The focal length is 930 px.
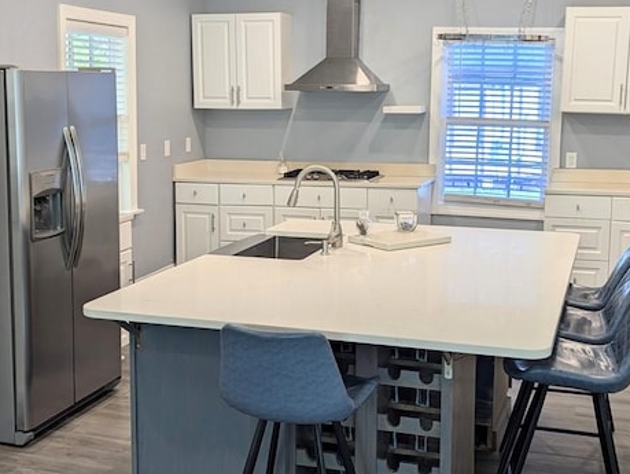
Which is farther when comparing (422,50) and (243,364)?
(422,50)

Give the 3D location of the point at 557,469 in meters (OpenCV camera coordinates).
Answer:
(1.02, 0.98, 3.94)

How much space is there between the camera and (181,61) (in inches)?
269

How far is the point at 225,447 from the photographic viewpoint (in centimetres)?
316

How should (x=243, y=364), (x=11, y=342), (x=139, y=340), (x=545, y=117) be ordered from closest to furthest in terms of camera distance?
(x=243, y=364), (x=139, y=340), (x=11, y=342), (x=545, y=117)

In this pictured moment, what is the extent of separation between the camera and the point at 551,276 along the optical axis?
139 inches

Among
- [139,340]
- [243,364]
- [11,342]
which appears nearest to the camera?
[243,364]

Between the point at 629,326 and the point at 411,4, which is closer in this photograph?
the point at 629,326

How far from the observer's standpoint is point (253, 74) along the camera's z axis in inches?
270

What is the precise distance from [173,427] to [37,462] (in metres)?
1.05

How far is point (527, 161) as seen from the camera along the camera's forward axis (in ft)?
21.9

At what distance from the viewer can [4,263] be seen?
403 cm

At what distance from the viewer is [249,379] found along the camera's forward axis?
105 inches

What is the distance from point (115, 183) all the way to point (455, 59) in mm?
3002

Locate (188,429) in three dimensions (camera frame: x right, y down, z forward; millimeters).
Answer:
(-431, 657, 3194)

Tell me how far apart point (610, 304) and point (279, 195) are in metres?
3.21

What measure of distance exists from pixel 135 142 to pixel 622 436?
3.53 metres

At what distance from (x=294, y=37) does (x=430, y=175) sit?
1457 mm

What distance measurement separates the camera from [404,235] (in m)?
4.18

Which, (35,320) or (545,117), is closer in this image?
(35,320)

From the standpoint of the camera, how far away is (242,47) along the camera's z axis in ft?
22.5

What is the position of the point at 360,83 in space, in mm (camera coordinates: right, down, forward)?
(313, -1062, 6449)

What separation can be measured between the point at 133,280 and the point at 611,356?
3.70 metres
